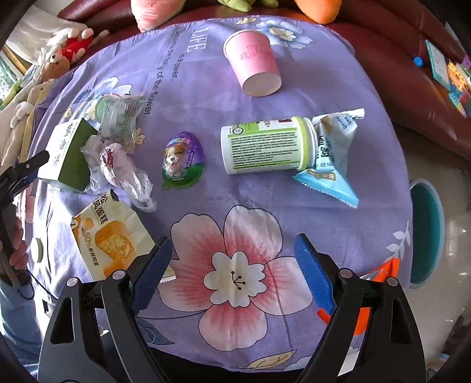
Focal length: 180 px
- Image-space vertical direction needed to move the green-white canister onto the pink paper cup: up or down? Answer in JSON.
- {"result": "up"}
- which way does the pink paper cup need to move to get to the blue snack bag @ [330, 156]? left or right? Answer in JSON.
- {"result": "right"}
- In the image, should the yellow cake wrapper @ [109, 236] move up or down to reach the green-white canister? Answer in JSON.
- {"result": "up"}
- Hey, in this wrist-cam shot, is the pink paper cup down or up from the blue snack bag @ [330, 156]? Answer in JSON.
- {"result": "up"}
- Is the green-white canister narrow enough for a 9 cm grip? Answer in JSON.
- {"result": true}
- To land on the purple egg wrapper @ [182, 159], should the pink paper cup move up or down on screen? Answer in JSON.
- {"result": "down"}
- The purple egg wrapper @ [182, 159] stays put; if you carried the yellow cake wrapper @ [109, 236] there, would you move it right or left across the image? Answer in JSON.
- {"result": "right"}
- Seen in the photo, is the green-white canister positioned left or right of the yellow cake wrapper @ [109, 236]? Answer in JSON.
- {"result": "right"}
